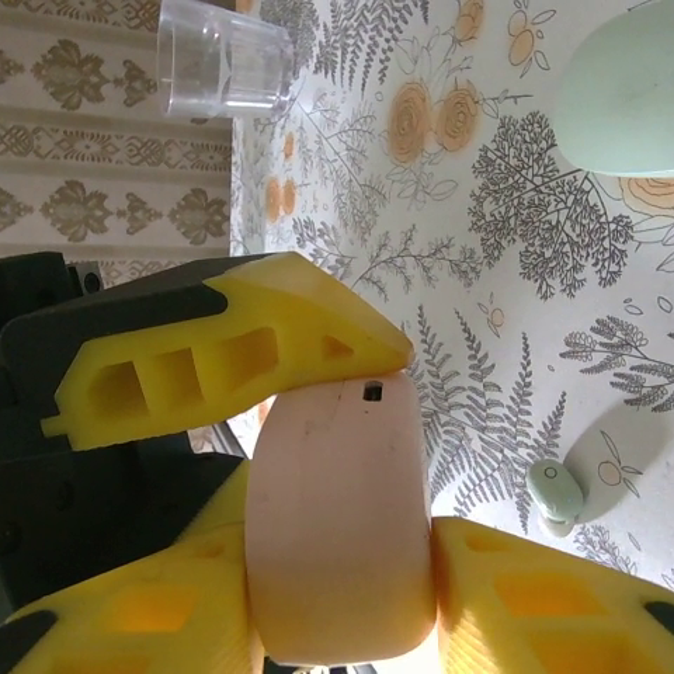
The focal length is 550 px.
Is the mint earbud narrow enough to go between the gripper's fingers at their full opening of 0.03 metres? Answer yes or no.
Yes

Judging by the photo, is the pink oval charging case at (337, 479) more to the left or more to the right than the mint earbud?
Left

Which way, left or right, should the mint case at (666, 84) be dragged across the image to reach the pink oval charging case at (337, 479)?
Left

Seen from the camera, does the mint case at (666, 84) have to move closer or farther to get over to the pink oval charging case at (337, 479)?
Closer

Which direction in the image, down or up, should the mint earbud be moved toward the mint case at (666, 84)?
Up

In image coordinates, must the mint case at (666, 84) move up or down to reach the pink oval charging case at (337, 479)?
Down

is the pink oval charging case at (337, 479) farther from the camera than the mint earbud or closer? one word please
Closer

